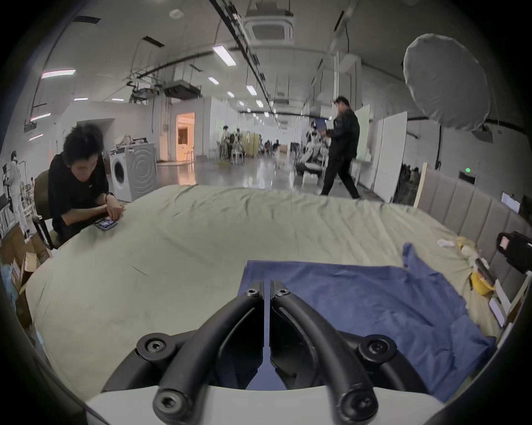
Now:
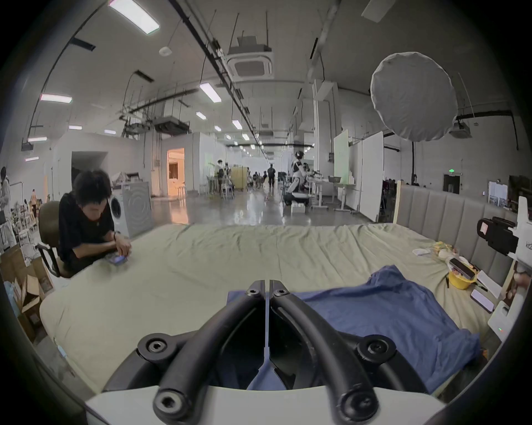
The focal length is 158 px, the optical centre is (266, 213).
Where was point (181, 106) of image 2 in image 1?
[193, 71]
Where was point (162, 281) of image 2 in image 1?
[148, 249]
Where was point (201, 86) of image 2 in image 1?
[215, 49]
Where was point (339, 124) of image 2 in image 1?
[359, 100]
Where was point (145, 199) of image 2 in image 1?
[150, 162]
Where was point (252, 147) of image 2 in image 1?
[265, 115]
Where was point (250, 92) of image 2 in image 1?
[267, 58]
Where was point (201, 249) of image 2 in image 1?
[201, 211]
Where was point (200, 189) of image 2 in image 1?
[209, 154]
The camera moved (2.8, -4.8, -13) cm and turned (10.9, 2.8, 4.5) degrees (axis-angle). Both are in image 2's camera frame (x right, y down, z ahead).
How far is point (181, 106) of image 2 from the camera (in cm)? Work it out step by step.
In image 1: (193, 71)
Lens distortion: too large to triangulate
Depth: about 534.0 cm
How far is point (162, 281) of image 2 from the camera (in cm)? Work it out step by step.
In image 1: (148, 249)
Lens distortion: too large to triangulate
Depth: about 44.9 cm
